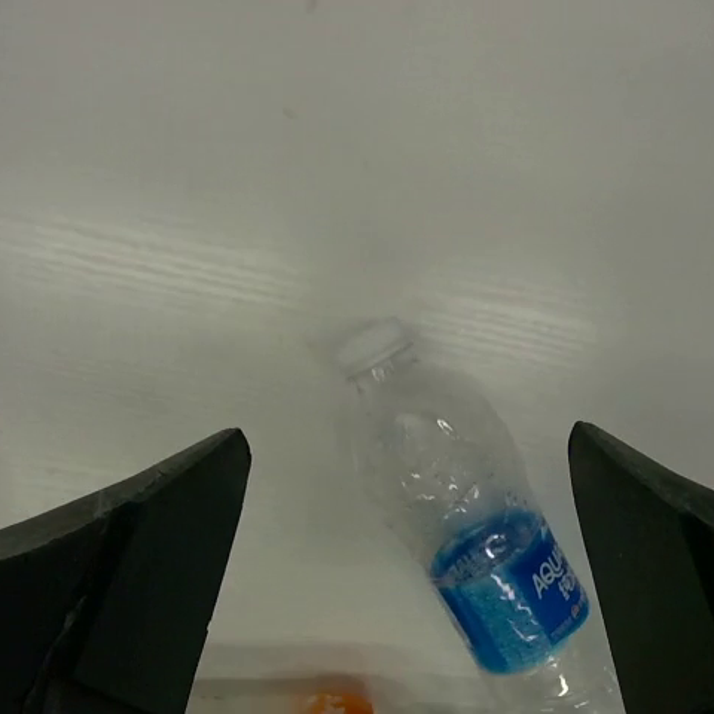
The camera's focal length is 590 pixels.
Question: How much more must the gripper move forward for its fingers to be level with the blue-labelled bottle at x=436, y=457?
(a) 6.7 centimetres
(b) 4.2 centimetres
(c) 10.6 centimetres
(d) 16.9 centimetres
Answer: a

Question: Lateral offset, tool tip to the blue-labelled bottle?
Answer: right: 1.0 centimetres

